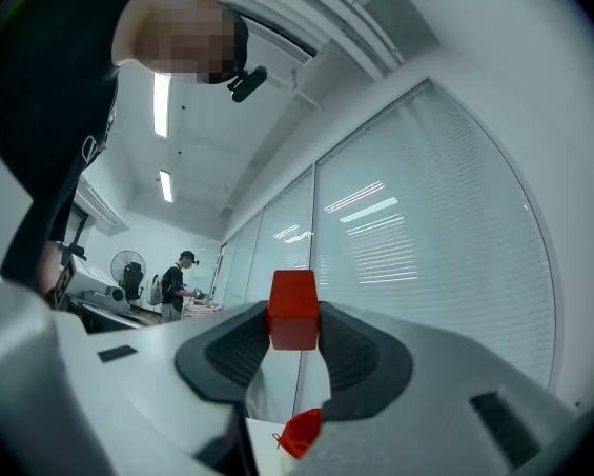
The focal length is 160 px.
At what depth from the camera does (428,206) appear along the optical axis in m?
0.532

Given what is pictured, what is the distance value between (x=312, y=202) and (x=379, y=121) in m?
0.765

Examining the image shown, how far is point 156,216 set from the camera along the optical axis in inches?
142.20

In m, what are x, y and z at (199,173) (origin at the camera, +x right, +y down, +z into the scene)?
(-2.243, -1.457, 3.068)

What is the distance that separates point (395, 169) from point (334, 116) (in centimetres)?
103.8

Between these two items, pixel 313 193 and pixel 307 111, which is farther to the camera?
pixel 307 111

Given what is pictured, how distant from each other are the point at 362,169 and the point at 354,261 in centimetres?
57.4

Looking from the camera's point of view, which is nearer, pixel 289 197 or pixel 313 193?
pixel 313 193

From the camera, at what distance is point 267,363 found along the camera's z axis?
1076mm

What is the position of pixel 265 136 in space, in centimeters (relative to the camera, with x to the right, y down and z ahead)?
(-50.3, -163.4, 221.8)

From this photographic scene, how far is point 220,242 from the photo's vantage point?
477.9 cm

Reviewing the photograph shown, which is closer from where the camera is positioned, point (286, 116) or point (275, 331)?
point (275, 331)

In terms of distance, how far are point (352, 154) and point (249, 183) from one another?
3.031 m

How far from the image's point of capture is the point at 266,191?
91.66 inches

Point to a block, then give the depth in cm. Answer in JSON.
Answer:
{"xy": [292, 310], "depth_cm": 9.5}

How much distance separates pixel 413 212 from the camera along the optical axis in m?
0.584

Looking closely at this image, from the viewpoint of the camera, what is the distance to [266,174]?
267.3 centimetres

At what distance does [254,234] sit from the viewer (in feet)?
7.267
